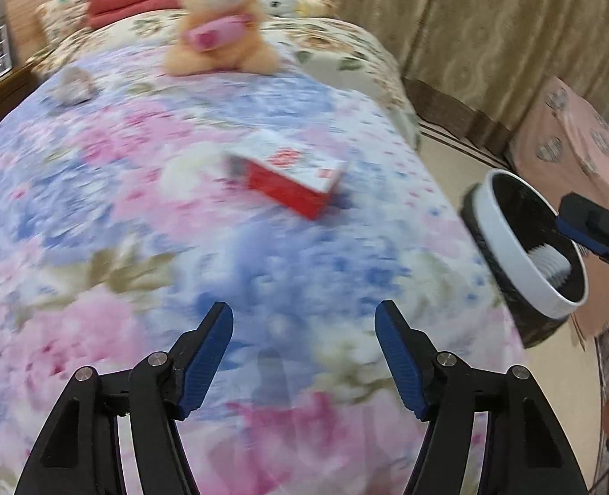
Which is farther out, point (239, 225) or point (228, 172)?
point (228, 172)
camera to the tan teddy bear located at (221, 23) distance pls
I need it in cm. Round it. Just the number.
28
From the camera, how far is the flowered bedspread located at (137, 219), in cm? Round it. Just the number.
18
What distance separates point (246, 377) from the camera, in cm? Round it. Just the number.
14
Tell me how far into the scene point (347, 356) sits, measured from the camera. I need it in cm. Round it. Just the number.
15
